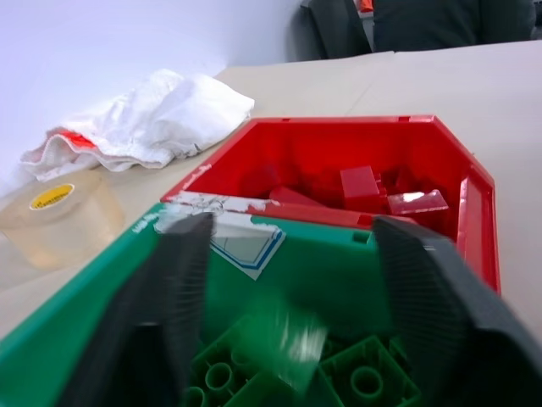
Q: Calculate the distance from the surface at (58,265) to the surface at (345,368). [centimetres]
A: 28.9 cm
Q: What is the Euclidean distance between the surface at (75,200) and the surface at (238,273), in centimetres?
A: 21.4 cm
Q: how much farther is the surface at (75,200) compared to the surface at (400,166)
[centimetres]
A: 7.3 cm
